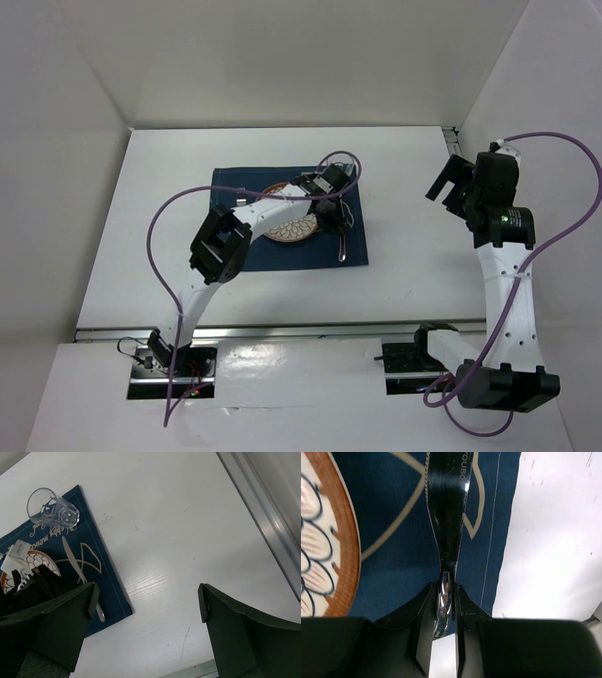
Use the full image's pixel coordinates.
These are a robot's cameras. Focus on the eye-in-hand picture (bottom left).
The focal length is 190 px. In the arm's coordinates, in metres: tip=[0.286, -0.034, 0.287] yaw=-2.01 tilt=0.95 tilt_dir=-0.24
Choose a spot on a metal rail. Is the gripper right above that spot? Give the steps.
Metal rail: at (263, 503)
Spot straight below the gripper: (186, 579)
Gap right in the picture ≈ 0.163 m
Gap up in the picture ≈ 0.156 m
Picture right, in the arm's axes = (cos(yaw), sin(yaw)) = (cos(-2.01), sin(-2.01)) = (-0.425, -0.905)
Picture up, in the arm's axes = (-sin(yaw), cos(yaw)) = (0.905, -0.425)
Move = gap right · picture right + gap up · picture up = 0.163 · (-0.425, -0.905) + 0.156 · (0.905, -0.425) = (0.072, -0.214) m
Goal = tip + move = (0.286, -0.034) + (0.072, -0.214) = (0.358, -0.248) m
Distance to move = √(0.072² + (-0.214)²) = 0.226 m
Lined up (within 0.02 m)? 0.226 ≥ 0.02, so no
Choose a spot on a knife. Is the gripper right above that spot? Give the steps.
Knife: at (70, 553)
Spot straight below the gripper: (186, 579)
Gap right in the picture ≈ -0.300 m
Gap up in the picture ≈ 0.065 m
Picture right, in the arm's axes = (cos(yaw), sin(yaw)) = (cos(-2.01), sin(-2.01)) = (-0.425, -0.905)
Picture up, in the arm's axes = (-sin(yaw), cos(yaw)) = (0.905, -0.425)
Move = gap right · picture right + gap up · picture up = -0.300 · (-0.425, -0.905) + 0.065 · (0.905, -0.425) = (0.186, 0.244) m
Goal = tip + move = (0.286, -0.034) + (0.186, 0.244) = (0.472, 0.210) m
Distance to move = √(0.186² + 0.244²) = 0.307 m
Lined up (within 0.02 m)? 0.307 ≥ 0.02, so no
